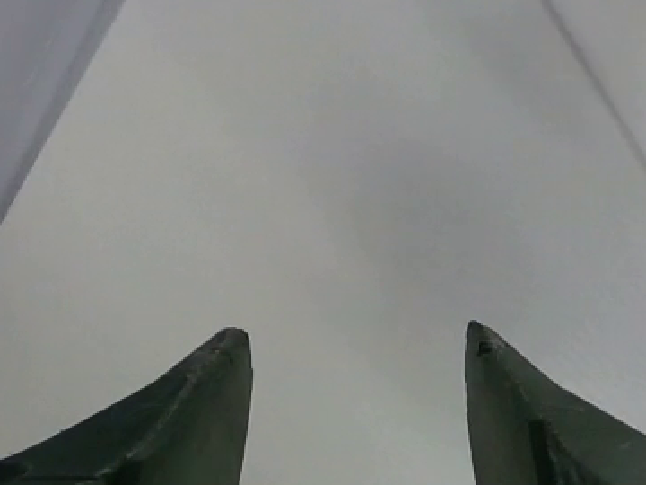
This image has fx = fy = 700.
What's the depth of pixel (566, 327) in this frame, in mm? Roughly 226 millimetres.
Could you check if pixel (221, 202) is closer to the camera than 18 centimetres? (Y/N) N.
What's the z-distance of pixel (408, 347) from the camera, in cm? Roughly 25.6 centimetres.
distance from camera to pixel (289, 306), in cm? Roughly 27.9 centimetres.
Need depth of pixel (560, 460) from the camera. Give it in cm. Roughly 7.7 centimetres.
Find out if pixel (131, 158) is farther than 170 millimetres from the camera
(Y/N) Y.
